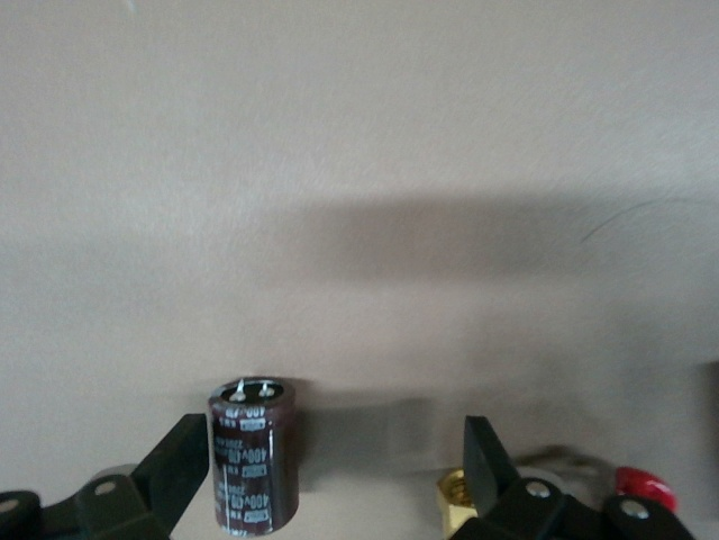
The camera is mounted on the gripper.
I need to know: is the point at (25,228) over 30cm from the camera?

no

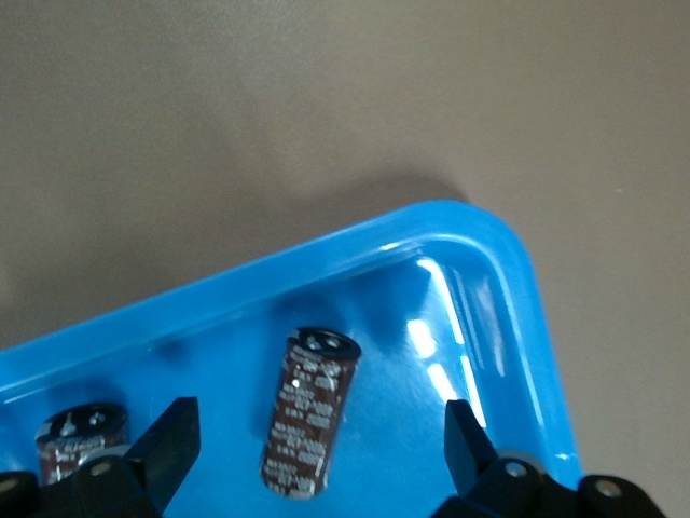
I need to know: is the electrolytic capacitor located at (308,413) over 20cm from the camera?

no

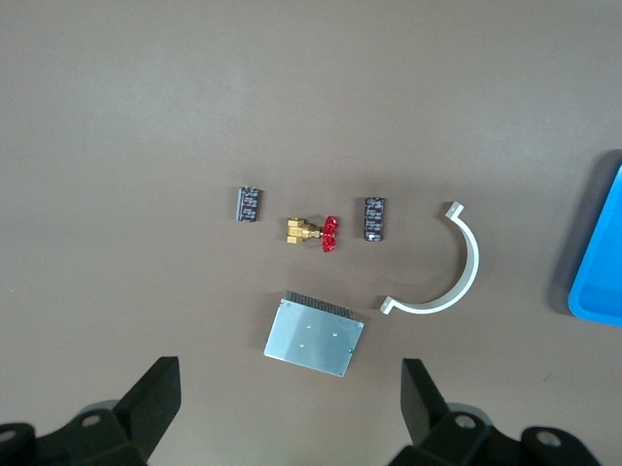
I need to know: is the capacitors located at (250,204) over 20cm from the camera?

yes

